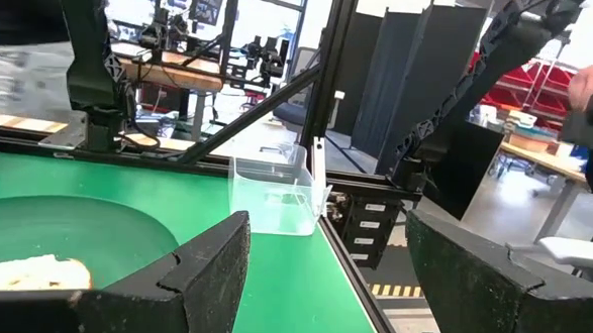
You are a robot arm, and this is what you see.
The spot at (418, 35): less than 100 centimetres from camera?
No

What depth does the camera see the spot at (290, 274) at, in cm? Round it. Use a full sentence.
The spot at (290, 274) sits 39 centimetres from the camera.

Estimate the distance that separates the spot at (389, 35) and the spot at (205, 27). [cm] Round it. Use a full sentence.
The direct distance between the spot at (389, 35) and the spot at (205, 27) works out to 186 centimetres.

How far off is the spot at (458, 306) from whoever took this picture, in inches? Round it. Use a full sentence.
Measured from the camera, the spot at (458, 306) is 3 inches away.

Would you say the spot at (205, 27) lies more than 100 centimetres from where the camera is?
Yes

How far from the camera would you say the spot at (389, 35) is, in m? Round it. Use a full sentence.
The depth of the spot at (389, 35) is 3.34 metres.

